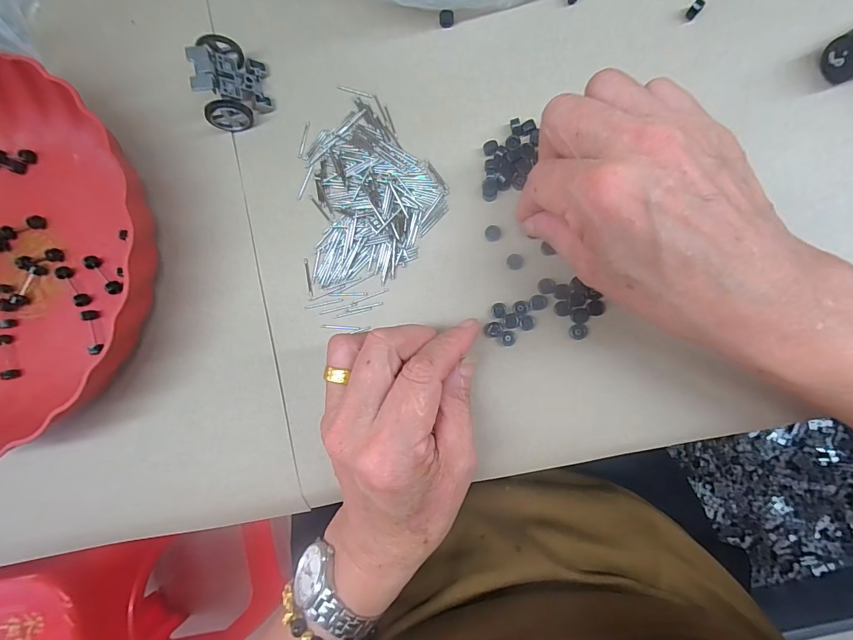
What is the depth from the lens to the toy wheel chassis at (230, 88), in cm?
25.0
